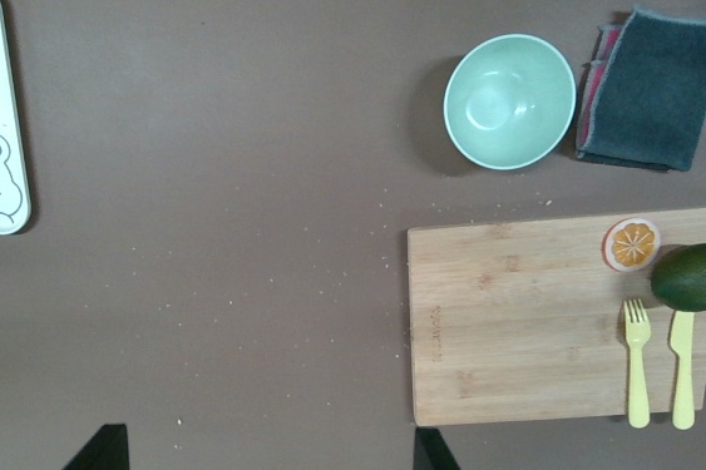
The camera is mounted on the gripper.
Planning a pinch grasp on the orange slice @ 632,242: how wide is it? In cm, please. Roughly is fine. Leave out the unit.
6
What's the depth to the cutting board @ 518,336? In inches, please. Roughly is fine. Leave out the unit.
21
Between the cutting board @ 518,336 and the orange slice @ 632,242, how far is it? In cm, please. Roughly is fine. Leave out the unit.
15
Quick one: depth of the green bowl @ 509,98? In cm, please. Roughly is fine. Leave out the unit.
48
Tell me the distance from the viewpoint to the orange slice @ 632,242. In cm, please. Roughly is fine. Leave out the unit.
50
